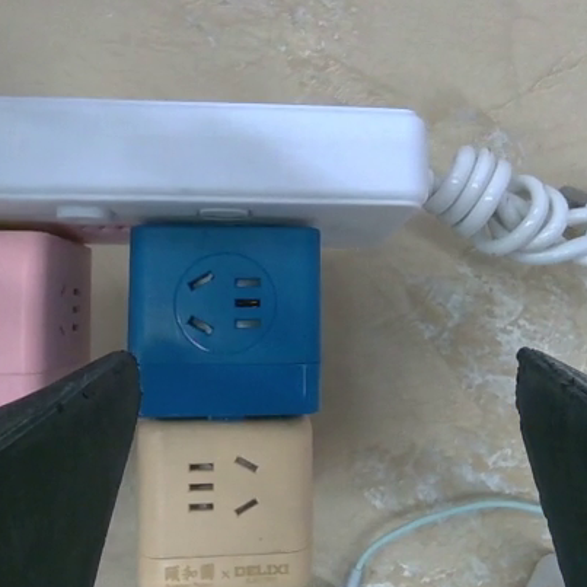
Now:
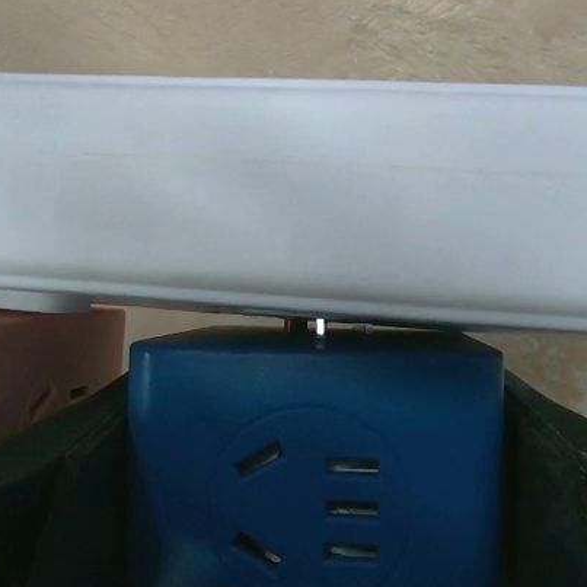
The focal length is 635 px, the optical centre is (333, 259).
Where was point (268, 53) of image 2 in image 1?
hidden
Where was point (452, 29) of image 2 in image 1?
hidden
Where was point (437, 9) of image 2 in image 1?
[357, 99]
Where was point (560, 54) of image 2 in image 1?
[442, 134]
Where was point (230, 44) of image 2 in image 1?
hidden
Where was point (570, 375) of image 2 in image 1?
[457, 350]
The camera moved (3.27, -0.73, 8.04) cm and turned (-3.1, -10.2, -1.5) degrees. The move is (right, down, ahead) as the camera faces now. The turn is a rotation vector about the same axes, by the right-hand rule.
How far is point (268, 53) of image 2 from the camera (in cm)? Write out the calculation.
Match in image 1: hidden, so can't triangulate
Depth ~ 23.9 cm
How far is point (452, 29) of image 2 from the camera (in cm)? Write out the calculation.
Match in image 1: hidden, so can't triangulate
Depth ~ 21.7 cm
